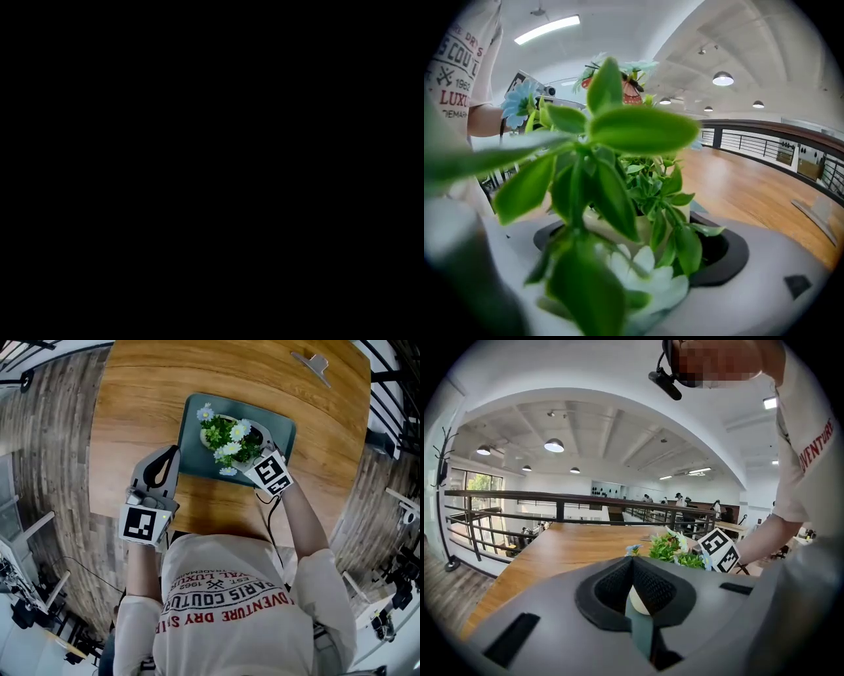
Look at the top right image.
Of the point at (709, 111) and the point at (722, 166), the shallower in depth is the point at (722, 166).
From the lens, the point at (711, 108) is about 4.57 m away.
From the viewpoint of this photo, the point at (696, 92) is 4.17 m away.
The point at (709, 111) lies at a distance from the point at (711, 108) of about 0.30 m.
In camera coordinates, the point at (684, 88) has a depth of 4.14 m.
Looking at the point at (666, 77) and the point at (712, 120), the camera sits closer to the point at (712, 120).
